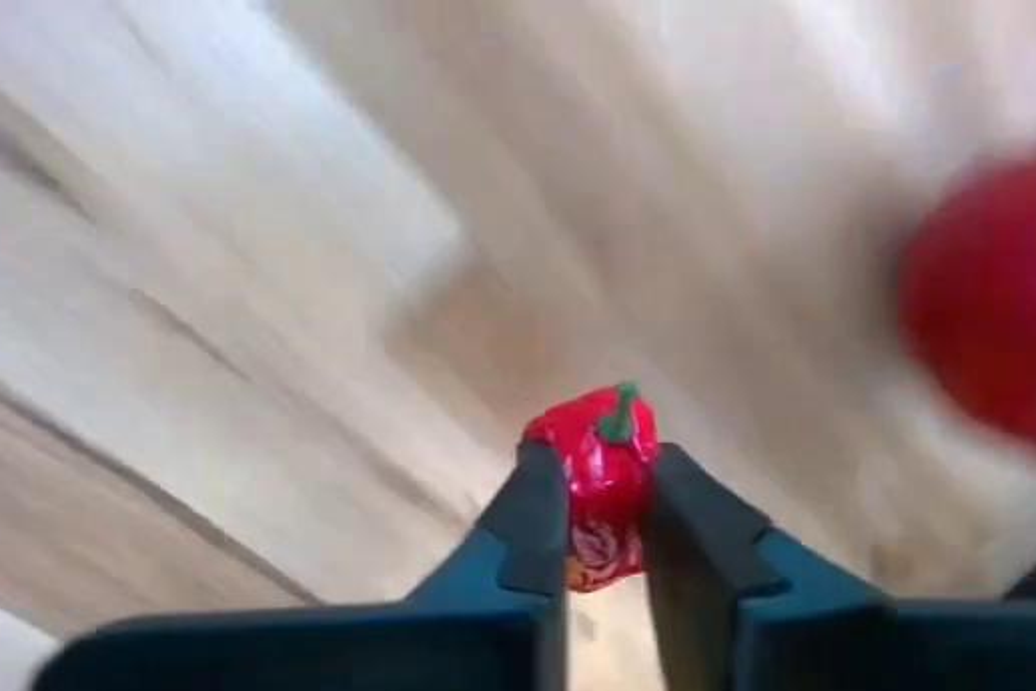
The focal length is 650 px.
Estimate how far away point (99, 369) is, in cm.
13.6
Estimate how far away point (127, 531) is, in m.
0.147
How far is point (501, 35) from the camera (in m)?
0.135
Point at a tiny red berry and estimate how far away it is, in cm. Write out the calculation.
Location: (594, 451)
Edges: (578, 396), (630, 575)
Size in the image = √((630 - 578)² + (575 - 396)²) = 186 px
Physical size ≈ 2.9 cm
Distance = focal length × physical size / size in the image = 650 × 2.9 / 186 = 10.1 cm
